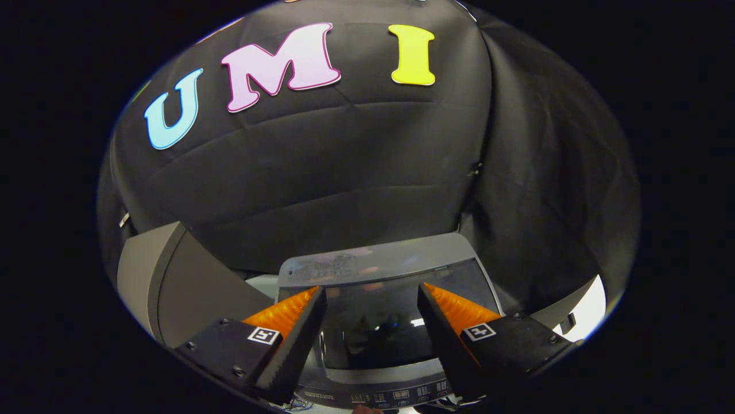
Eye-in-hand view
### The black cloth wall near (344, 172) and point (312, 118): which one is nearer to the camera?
Point (312, 118).

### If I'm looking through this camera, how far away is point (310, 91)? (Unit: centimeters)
Roughly 41.1cm.

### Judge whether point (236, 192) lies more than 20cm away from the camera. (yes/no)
Yes.

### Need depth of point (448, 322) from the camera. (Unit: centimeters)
Roughly 8.6cm.

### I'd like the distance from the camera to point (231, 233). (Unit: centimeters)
Roughly 64.4cm.

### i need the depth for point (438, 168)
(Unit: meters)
Roughly 0.689m.

